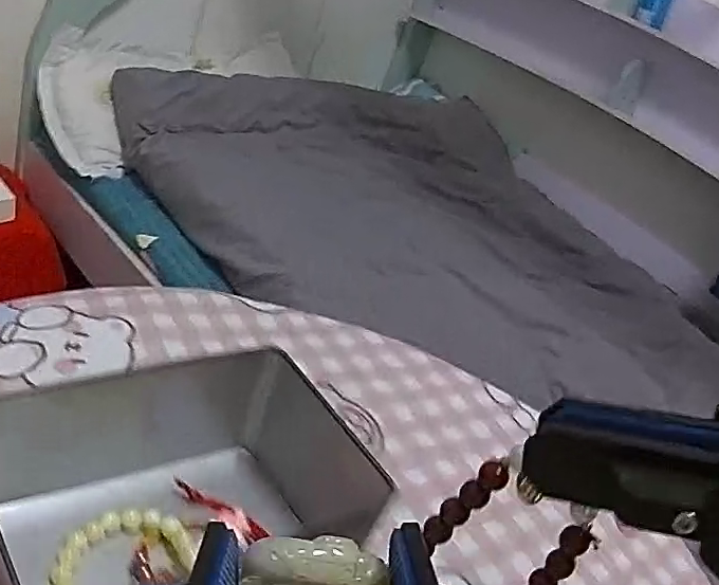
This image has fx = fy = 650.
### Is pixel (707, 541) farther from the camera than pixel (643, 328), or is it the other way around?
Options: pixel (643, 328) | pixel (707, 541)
pixel (643, 328)

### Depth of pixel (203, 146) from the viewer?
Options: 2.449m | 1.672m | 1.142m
1.142m

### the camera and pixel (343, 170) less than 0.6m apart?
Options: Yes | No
No

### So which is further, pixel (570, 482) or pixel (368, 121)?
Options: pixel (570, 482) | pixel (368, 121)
pixel (368, 121)

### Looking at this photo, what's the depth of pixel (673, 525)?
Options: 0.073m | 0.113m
0.113m

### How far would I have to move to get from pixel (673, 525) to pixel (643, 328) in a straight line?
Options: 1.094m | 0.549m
1.094m

